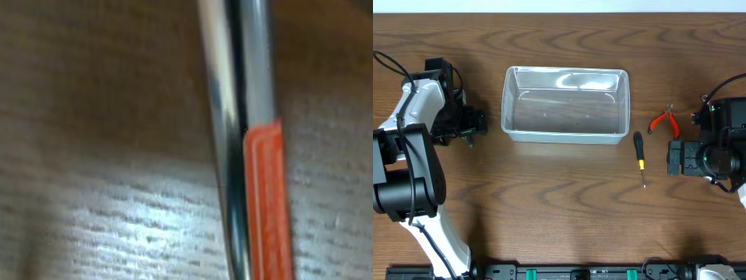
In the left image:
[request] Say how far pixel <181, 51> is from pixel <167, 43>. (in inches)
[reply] Looks like 0.1 inches.
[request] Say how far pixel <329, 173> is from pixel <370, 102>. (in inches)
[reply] Looks like 0.6 inches.
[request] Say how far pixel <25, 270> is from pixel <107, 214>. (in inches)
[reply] Looks like 1.0 inches.
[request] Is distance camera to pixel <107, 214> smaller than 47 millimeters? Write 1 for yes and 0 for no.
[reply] 0
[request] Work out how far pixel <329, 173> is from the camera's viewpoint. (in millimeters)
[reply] It's 86 millimeters away.
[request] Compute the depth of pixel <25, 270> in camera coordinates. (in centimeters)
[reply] Estimated at 10.3 centimeters.
